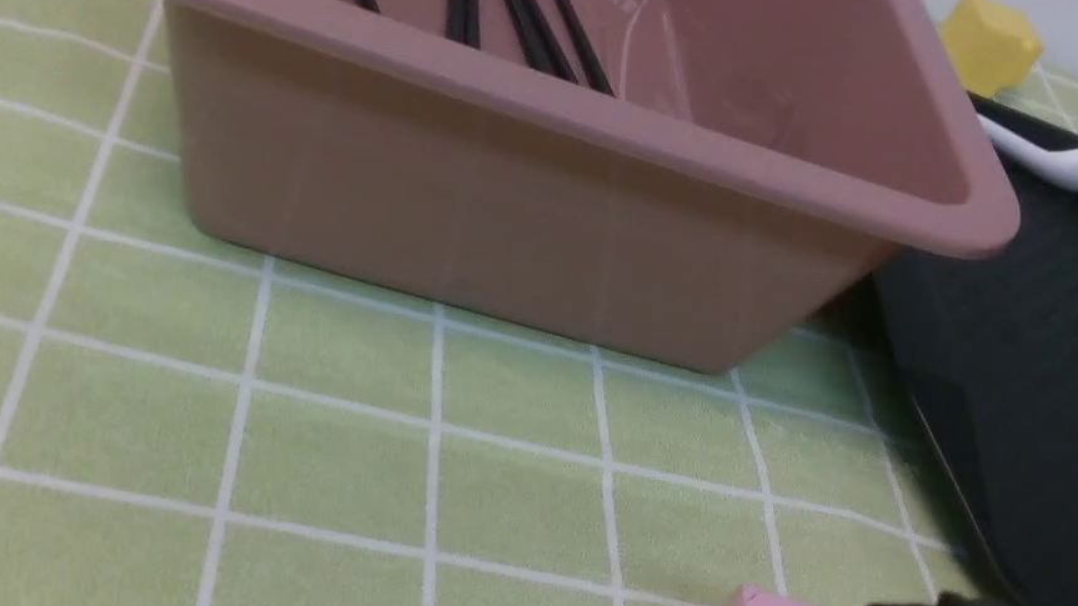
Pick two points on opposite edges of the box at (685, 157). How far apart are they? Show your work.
Real size ≈ 20.8 cm
Endpoints: (180, 157), (996, 157)
Apparent size = 996 - 180 = 816 px
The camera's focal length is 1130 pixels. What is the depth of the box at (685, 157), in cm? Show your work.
Distance from the camera = focal length · real size / apparent size = 1130 · 20.8 / 816 = 28.8 cm
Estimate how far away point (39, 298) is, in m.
0.267
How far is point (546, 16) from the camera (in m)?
0.442
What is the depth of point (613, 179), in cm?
26.2
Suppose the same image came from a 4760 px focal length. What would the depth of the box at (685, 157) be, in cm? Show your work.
Distance from the camera = focal length · real size / apparent size = 4760 · 20.8 / 816 = 121.3 cm
